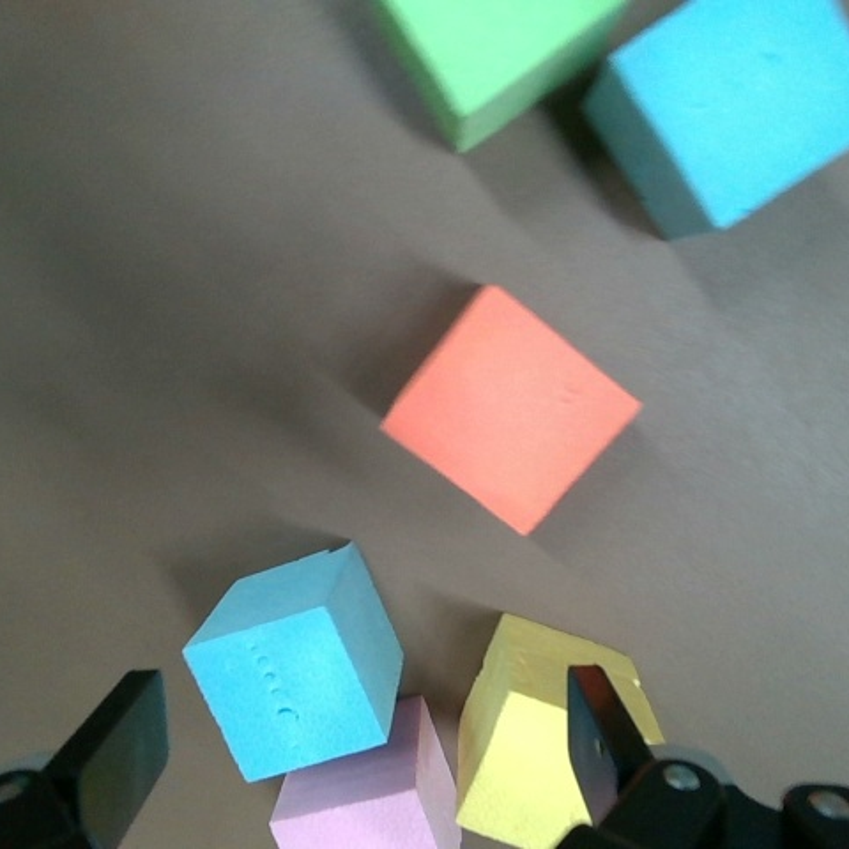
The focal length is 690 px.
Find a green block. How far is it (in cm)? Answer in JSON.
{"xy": [485, 61], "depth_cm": 20.4}
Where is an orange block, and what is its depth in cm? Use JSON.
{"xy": [504, 407], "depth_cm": 22.0}
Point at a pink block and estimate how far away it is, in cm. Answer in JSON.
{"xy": [386, 796], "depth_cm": 24.7}
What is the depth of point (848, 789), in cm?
9.7
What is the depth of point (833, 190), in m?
0.254
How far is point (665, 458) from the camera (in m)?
0.278
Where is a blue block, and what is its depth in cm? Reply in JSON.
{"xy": [296, 658], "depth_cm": 24.0}
